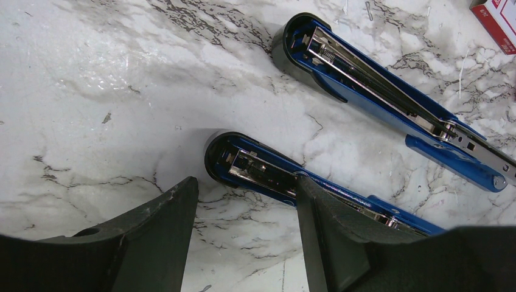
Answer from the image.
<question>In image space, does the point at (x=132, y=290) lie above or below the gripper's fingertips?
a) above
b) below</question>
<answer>b</answer>
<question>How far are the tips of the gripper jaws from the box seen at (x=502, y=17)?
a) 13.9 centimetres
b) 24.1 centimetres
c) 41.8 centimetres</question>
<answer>b</answer>
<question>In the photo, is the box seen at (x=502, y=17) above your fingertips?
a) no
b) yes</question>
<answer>b</answer>
